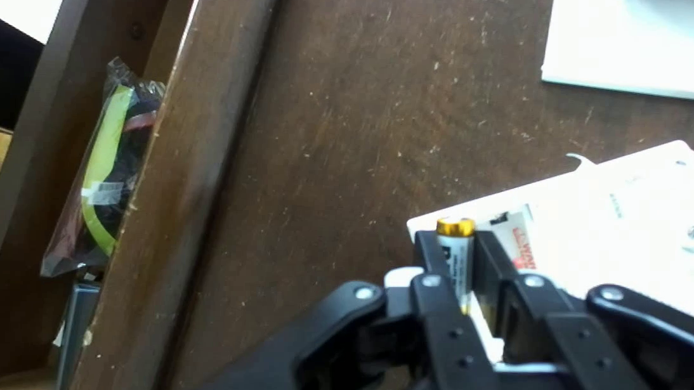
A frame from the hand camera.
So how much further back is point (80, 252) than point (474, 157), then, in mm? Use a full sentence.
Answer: Compared with point (474, 157), point (80, 252) is farther from the lens by 116 millimeters.
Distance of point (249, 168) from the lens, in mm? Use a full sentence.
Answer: Relative to the camera, point (249, 168) sits at a depth of 249 millimeters.
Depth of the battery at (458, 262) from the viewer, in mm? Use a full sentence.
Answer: Relative to the camera, the battery at (458, 262) sits at a depth of 160 millimeters.
